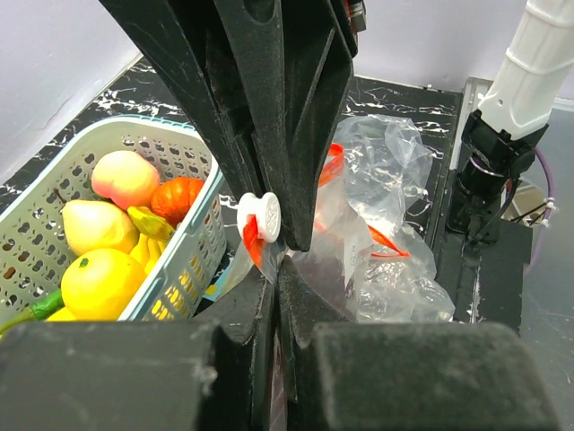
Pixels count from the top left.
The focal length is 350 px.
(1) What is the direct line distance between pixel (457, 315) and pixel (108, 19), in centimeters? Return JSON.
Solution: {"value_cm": 87.1}
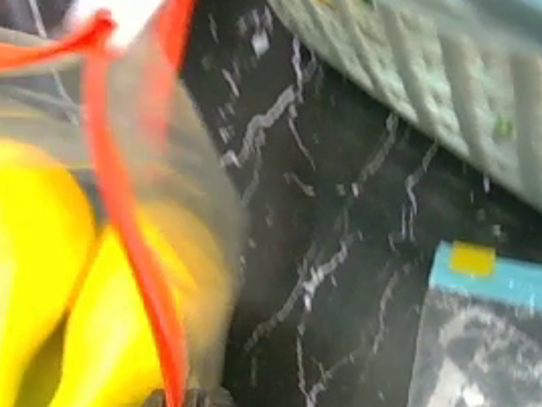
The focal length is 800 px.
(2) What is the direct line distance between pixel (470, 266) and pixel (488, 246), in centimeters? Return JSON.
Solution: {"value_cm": 1.7}
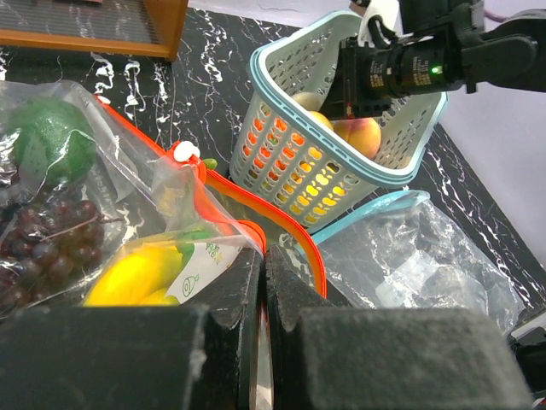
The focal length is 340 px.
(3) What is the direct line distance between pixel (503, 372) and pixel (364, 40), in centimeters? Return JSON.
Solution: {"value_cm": 44.2}
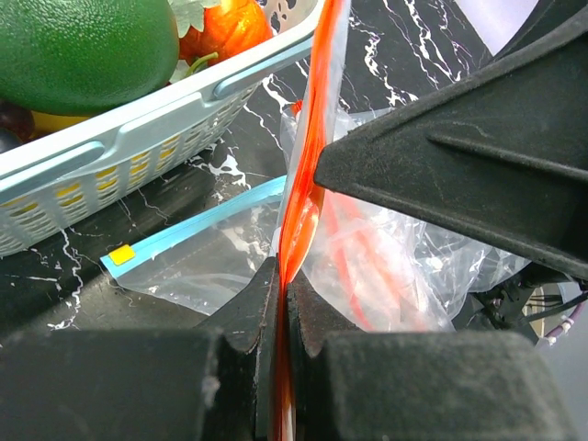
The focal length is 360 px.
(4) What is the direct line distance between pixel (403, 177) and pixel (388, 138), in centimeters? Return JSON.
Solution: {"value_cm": 1.2}
